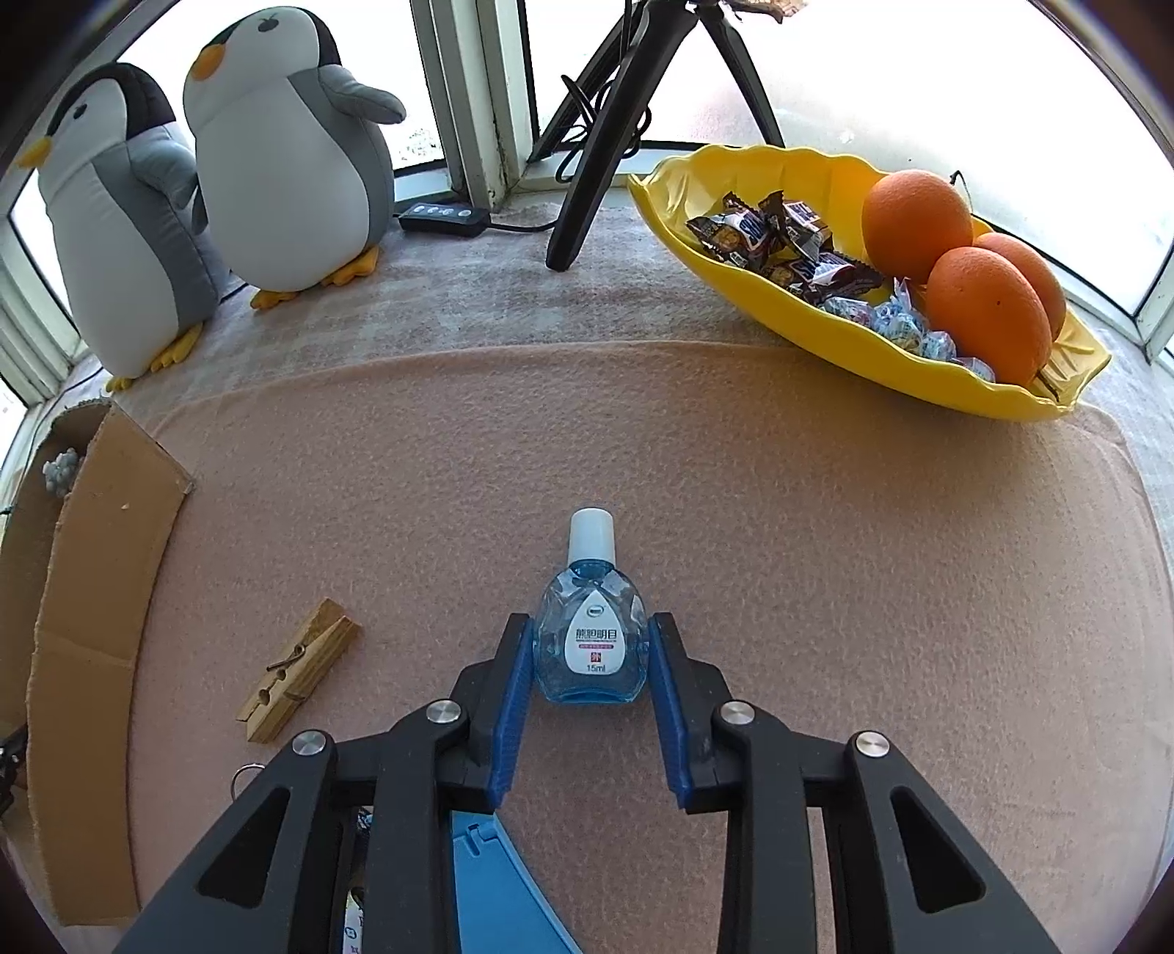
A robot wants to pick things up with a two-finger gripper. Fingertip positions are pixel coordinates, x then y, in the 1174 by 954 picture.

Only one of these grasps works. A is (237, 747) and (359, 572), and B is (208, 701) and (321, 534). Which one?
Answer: A

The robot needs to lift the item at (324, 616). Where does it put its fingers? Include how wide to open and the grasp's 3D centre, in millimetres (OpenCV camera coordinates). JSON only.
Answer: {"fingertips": [[274, 640], [328, 715]], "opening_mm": 36, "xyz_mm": [-96, 54, 121]}

